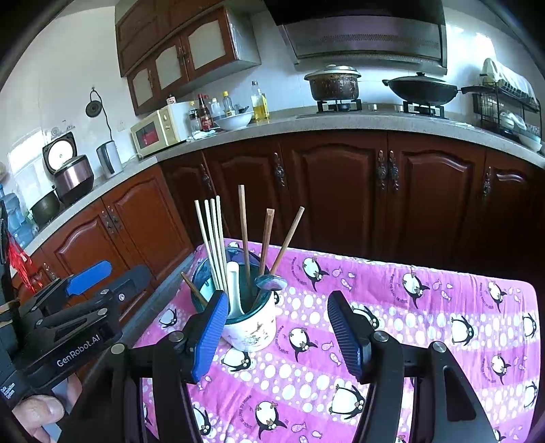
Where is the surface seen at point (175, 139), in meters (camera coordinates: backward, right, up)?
(-1.130, -0.636, 0.664)

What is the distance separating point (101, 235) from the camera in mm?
802

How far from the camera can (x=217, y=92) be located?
1.19m

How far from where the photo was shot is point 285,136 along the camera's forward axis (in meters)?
0.70

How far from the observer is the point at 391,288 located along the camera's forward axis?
1.040 ft

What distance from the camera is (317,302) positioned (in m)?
0.37

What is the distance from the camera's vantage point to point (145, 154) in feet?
4.17

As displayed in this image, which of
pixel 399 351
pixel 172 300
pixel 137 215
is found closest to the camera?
pixel 399 351

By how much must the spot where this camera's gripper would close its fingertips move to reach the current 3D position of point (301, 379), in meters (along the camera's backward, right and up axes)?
(-0.132, 0.039, -0.166)

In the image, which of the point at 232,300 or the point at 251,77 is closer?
the point at 232,300

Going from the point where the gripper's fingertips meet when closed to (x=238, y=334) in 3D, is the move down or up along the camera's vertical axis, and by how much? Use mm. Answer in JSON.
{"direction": "down", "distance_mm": 89}

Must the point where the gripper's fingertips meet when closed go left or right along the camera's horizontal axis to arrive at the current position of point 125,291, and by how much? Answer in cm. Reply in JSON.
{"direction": "left", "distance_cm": 10.8}

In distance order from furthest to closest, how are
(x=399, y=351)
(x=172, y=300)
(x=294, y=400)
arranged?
(x=172, y=300), (x=294, y=400), (x=399, y=351)

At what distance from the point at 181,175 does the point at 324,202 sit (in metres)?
0.78

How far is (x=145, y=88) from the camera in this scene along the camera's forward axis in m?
1.04

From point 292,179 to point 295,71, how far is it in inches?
30.23

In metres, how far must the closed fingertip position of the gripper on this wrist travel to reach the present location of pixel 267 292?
0.15

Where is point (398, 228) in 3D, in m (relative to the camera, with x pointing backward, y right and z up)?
(-0.729, 0.487, 0.053)

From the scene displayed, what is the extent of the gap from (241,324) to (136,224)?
1064 millimetres

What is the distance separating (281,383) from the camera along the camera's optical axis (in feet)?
0.86

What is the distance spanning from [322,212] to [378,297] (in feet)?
1.84

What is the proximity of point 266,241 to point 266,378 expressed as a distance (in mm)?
209

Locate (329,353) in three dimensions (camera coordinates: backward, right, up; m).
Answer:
(-0.287, 0.086, -0.172)

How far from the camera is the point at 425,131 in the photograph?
465mm

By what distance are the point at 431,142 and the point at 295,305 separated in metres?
0.66

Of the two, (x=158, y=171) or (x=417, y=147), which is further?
(x=158, y=171)

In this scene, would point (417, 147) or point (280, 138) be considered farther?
point (280, 138)
